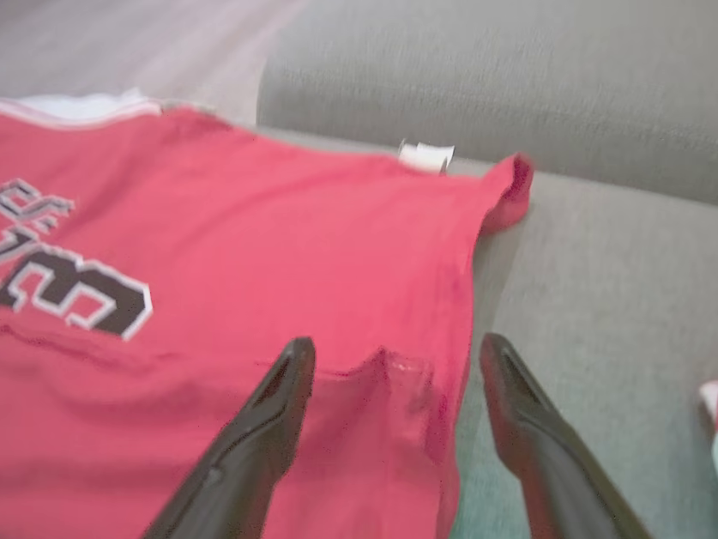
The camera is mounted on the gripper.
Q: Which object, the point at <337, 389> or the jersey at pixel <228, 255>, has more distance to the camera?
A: Given the point at <337, 389> and the jersey at pixel <228, 255>, the farther one from the lens is the jersey at pixel <228, 255>.
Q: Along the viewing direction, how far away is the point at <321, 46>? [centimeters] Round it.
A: Seen from the camera, the point at <321, 46> lies at a depth of 42 centimeters.
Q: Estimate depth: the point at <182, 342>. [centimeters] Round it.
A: The depth of the point at <182, 342> is 17 centimeters.
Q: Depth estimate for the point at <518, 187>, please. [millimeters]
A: The distance between the lens and the point at <518, 187> is 216 millimeters.
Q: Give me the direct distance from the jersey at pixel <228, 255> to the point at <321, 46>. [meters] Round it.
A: The vector from the jersey at pixel <228, 255> to the point at <321, 46> has a length of 0.29 meters.
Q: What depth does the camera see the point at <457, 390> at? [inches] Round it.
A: The point at <457, 390> sits 5 inches from the camera.
